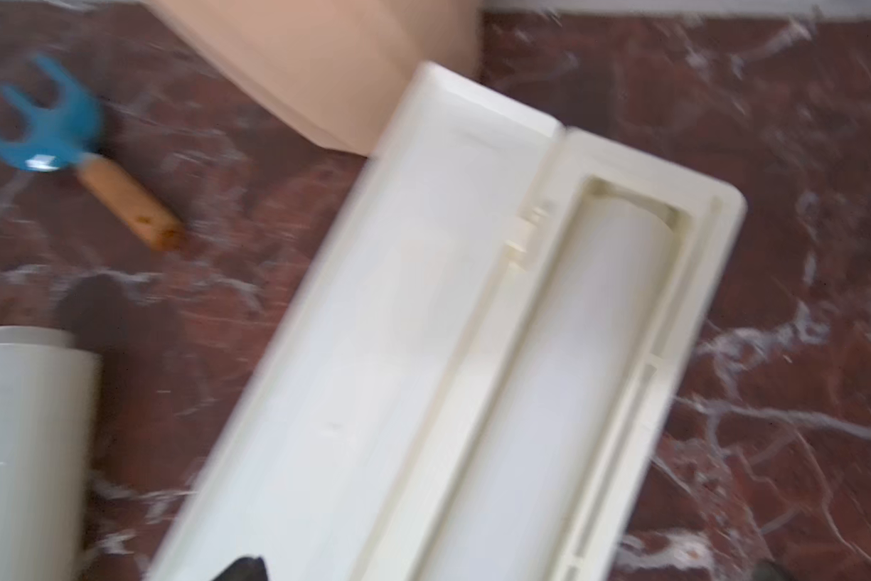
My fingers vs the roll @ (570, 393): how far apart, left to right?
right 3.0 centimetres

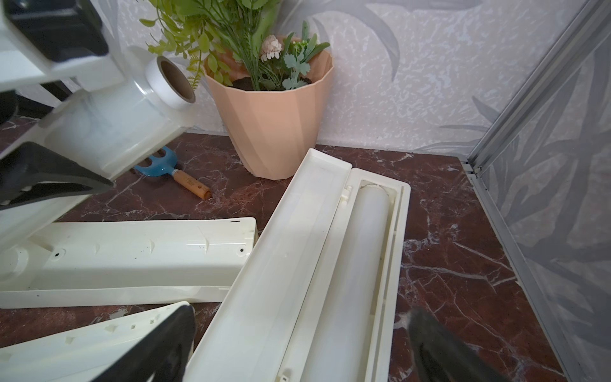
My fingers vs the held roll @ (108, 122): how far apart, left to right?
left 15.0 centimetres

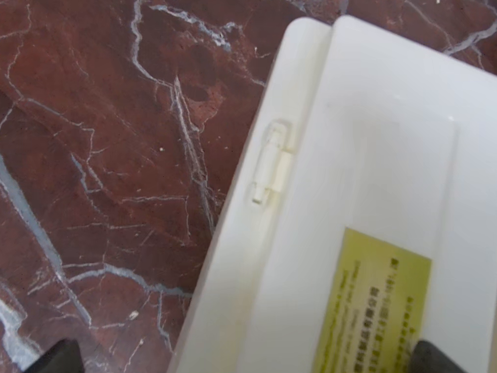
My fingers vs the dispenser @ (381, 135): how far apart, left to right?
right 4.6 centimetres

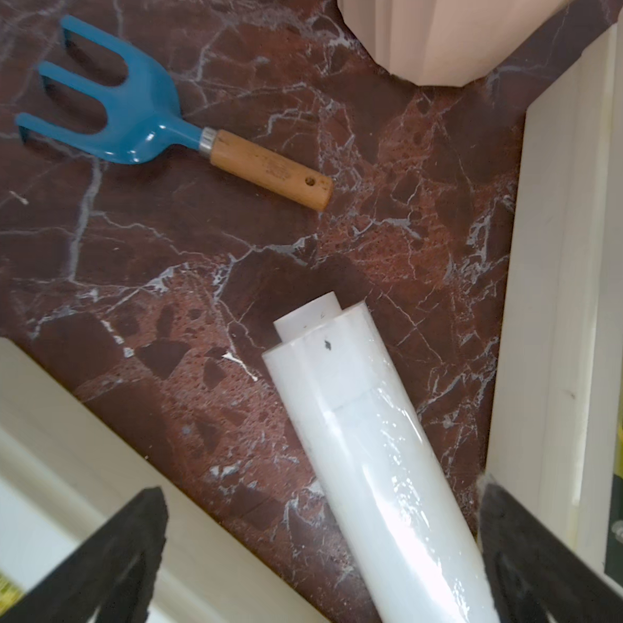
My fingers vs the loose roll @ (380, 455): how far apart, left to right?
right 3.2 centimetres

